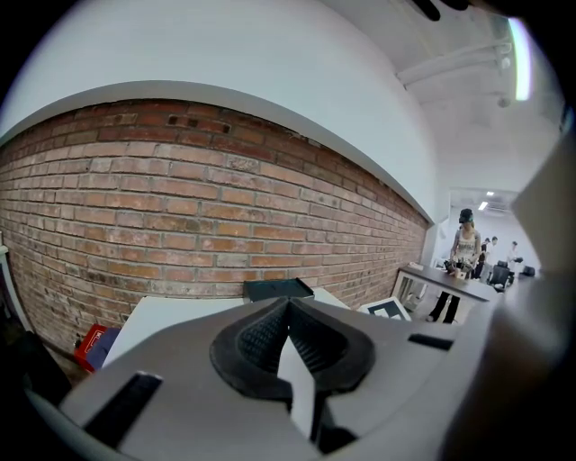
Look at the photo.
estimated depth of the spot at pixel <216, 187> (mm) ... 417
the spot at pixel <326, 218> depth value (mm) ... 646
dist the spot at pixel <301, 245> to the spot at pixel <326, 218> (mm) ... 181
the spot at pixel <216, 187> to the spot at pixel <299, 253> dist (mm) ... 426
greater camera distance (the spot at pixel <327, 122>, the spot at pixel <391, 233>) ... spot at pixel <391, 233>
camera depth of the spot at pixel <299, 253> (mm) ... 604
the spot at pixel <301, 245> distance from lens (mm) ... 605
